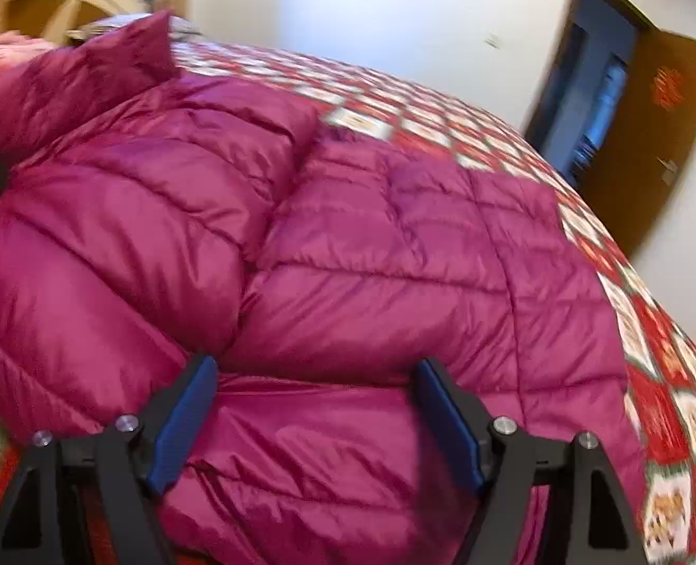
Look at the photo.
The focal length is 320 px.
Is the spot at pixel (518, 120) or the spot at pixel (204, 467) the nearer one?
spot at pixel (204, 467)

Tell me the distance from the camera to the spot at pixel (358, 340). Give it in cm. Number only.
10.5

What's the distance to the spot at pixel (346, 77) from the camera position (cm)? Number only.
72.1

What depth would a depth sensor at the camera report for the spot at pixel (79, 341) (cm)? Number only.
6.9

